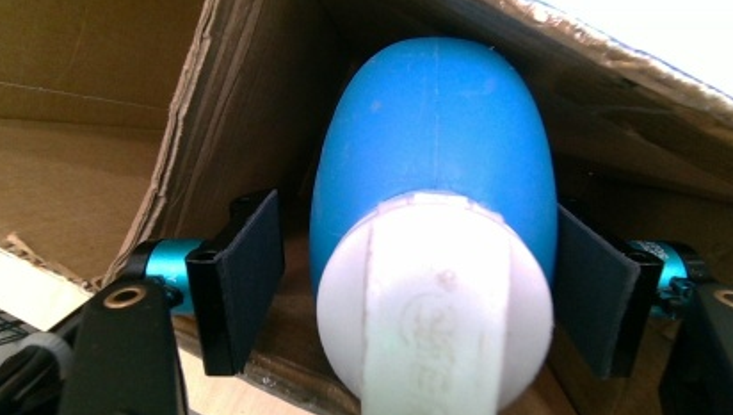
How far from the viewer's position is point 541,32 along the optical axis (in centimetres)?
7.7

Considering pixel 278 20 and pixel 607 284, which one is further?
pixel 278 20

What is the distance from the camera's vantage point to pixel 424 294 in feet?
0.177

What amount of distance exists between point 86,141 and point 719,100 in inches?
8.38

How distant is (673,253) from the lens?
0.253 ft

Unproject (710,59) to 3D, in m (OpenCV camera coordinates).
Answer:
(0.189, -0.081, 0.209)

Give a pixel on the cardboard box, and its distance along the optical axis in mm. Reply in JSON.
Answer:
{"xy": [100, 109], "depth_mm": 193}

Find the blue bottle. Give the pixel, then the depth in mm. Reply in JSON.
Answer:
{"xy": [438, 136], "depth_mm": 75}

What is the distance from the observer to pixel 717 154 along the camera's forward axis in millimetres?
89

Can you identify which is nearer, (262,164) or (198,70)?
(198,70)

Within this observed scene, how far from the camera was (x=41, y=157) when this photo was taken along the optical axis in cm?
13.6

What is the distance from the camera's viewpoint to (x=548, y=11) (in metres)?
0.074

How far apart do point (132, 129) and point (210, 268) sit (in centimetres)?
18.7

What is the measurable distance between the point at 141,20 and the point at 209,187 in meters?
0.147

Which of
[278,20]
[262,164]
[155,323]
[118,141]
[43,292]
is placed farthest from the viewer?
[43,292]

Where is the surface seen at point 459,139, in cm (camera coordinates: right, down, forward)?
(1.8, -1.3, 7.5)

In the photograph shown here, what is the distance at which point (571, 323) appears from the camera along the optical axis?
0.086 meters

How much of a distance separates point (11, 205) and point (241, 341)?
0.262ft

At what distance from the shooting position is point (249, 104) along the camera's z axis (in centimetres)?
11.6
